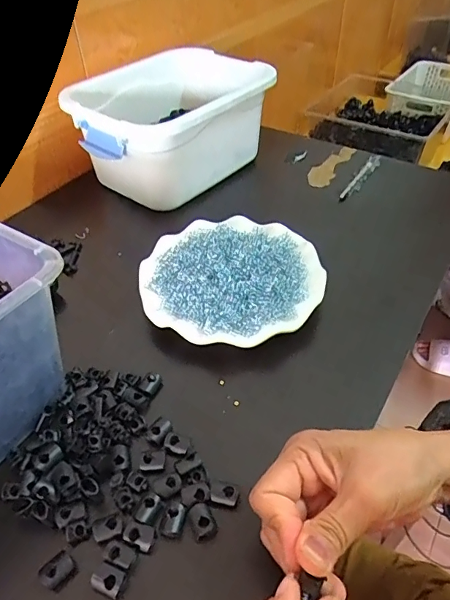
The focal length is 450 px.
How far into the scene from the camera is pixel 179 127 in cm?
50.0

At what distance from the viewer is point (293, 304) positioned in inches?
16.78

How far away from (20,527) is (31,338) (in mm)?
135

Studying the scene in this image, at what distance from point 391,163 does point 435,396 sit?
2.629 ft

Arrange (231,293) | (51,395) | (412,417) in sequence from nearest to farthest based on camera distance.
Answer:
(51,395), (231,293), (412,417)

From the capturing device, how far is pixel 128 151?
52.0cm

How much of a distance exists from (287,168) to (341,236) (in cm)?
12.2

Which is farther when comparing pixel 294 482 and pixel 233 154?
pixel 233 154

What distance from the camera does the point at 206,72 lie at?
0.650m

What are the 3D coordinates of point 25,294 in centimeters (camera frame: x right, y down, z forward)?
(-12.2, -0.3, 27.6)

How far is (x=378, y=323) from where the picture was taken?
65.0 centimetres

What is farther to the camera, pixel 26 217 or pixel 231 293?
pixel 26 217

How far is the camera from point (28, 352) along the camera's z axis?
1.029 ft

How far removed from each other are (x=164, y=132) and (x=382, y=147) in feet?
2.306

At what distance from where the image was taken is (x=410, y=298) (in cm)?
63.6

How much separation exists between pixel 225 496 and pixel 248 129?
1.516 feet

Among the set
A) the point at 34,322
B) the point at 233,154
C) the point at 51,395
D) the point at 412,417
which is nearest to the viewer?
the point at 34,322

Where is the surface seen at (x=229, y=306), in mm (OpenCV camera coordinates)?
(4, 6, 416)

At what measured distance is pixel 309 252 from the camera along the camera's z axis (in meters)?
0.474

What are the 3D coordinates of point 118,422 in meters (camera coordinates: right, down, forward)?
(-0.084, 0.096, 0.354)

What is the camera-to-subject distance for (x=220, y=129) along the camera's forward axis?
0.559 m

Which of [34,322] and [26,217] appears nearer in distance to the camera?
[34,322]

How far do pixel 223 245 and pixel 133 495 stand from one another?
0.249 m
